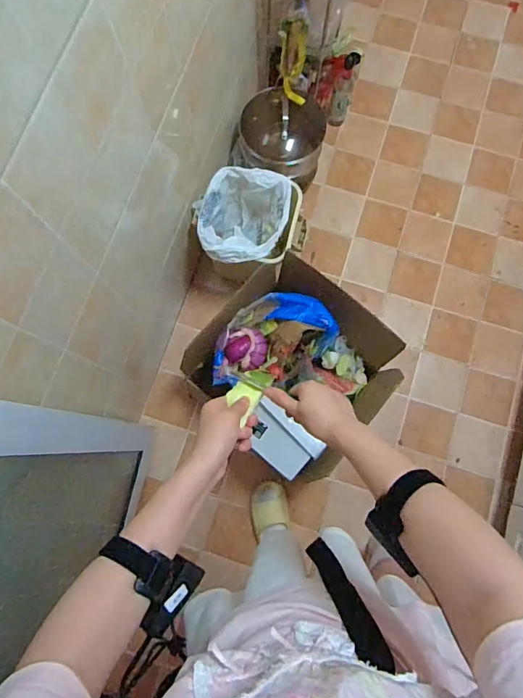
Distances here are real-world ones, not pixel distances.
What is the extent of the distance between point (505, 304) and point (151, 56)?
3.729ft

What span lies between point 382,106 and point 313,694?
1603 mm

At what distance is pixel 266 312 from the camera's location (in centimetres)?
101.9

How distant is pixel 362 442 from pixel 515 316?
1.086 m

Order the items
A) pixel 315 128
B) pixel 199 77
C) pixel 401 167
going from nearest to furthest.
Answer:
pixel 199 77 < pixel 315 128 < pixel 401 167

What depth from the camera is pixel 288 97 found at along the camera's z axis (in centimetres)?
123.8

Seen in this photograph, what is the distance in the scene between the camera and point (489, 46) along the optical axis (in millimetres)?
1525

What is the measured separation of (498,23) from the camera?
5.052ft

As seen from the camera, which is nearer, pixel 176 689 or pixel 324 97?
pixel 176 689

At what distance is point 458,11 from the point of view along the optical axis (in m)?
1.555

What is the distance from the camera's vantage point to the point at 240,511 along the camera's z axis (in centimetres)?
127.4

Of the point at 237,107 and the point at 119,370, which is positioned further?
the point at 237,107

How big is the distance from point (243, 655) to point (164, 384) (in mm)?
993

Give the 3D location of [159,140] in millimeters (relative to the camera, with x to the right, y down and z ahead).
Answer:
(-204, -416, 900)

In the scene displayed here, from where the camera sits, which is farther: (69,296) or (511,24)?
(511,24)

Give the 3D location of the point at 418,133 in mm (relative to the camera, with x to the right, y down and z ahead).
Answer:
(515, -706, 1474)

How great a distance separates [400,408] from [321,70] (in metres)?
1.018

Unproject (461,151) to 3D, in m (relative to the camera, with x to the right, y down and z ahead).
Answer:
(0.654, -0.648, 1.470)

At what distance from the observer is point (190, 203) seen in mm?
1158

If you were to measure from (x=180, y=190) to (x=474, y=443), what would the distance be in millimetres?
1048

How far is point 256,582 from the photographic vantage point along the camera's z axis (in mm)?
614

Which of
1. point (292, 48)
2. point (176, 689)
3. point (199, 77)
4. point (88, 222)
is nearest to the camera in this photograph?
point (176, 689)

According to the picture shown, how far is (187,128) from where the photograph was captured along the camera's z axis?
1.015 meters
